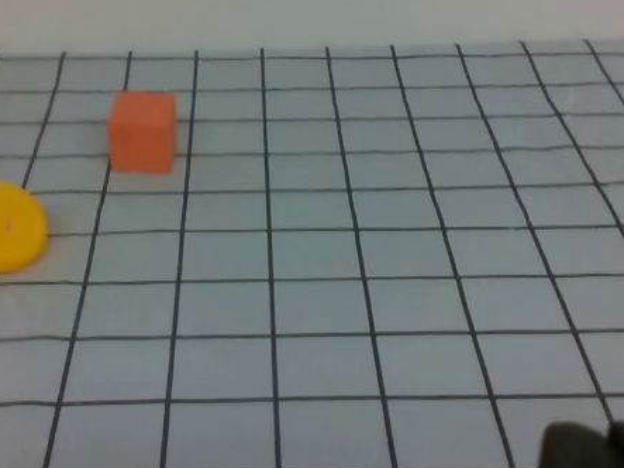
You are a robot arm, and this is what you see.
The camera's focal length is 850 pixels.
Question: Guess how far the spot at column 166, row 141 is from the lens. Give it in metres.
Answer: Approx. 0.51 metres.

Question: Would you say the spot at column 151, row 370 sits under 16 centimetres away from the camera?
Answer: No.

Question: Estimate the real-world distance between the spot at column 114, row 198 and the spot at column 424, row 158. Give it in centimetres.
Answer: Approx. 20 centimetres.

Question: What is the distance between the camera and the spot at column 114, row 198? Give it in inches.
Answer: Approx. 20 inches.

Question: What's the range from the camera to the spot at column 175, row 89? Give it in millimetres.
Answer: Approx. 602 millimetres.

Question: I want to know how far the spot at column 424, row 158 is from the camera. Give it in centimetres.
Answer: Approx. 55 centimetres.

